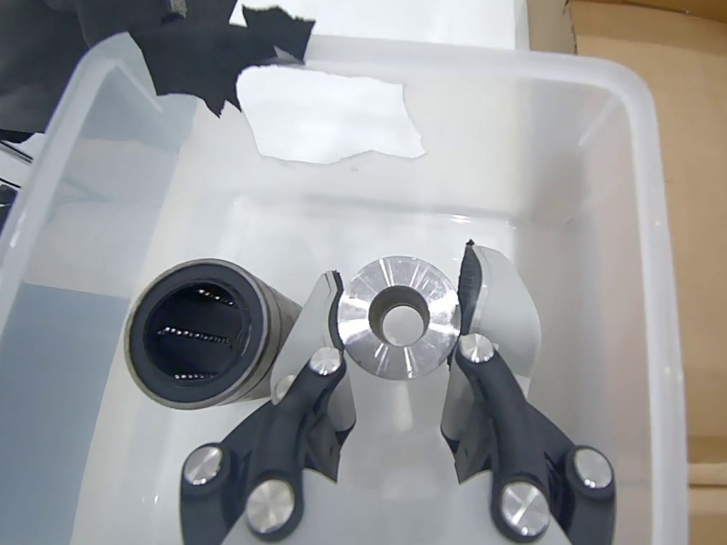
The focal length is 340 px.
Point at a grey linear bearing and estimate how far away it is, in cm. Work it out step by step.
Pixel: (268, 318)
Edges: (177, 409), (233, 263)
Apparent size = √((233 − 177)² + (409 − 263)²) = 156 px
True size ≈ 5.1 cm
Depth = focal length × true size ÷ apparent size = 340 × 5.1 ÷ 156 = 11.1 cm
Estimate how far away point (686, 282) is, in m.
0.186
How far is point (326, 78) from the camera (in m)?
0.121
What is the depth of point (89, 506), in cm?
15.7
